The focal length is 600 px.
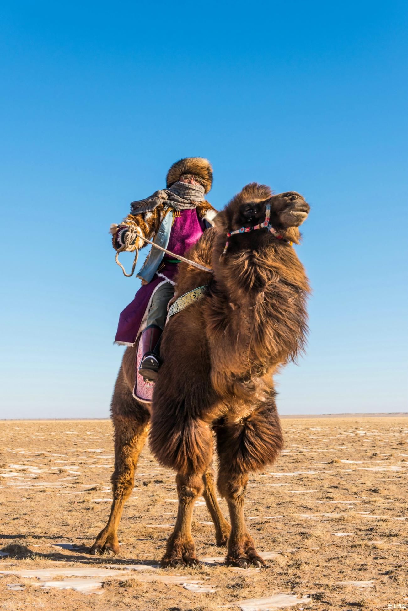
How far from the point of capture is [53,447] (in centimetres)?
1877

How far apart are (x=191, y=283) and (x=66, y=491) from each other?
18.4ft

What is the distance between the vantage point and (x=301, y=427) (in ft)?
116

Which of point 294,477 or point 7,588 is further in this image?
point 294,477

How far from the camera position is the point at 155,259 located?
5855 mm

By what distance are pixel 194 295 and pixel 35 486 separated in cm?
627

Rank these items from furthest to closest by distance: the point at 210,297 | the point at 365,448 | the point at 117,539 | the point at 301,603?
the point at 365,448, the point at 117,539, the point at 210,297, the point at 301,603

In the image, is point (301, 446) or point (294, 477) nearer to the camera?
point (294, 477)

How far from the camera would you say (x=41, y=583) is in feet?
12.8

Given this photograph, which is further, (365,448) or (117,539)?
(365,448)

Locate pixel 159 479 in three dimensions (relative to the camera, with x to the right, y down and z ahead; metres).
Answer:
(-0.81, 3.19, 10.98)

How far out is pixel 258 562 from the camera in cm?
463

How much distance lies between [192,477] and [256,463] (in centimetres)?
58

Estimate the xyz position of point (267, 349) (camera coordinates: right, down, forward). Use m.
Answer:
(0.46, 0.32, 4.36)

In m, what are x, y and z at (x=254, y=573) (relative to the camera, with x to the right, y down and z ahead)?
(0.38, 1.98, 4.43)

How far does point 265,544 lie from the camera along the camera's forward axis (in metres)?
5.48

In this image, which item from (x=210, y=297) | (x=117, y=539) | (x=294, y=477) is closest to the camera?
(x=210, y=297)

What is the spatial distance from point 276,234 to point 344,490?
5867 mm

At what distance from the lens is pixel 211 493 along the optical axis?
247 inches

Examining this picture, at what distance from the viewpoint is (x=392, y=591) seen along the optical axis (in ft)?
12.4

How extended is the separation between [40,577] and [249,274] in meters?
2.59

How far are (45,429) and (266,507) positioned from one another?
91.4 feet

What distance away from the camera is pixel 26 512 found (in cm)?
750
